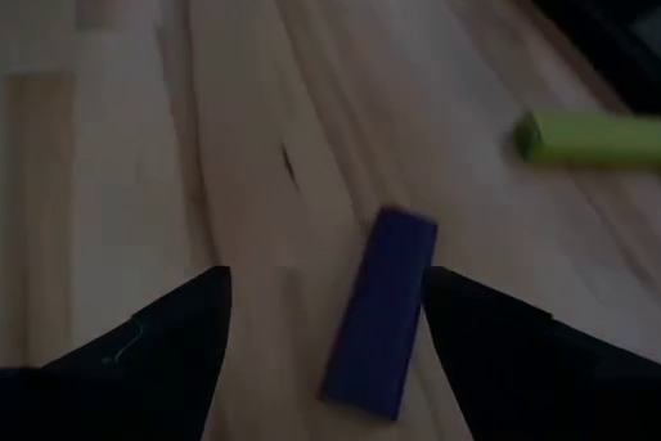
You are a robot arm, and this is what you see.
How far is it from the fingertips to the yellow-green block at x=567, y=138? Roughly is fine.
~16 cm
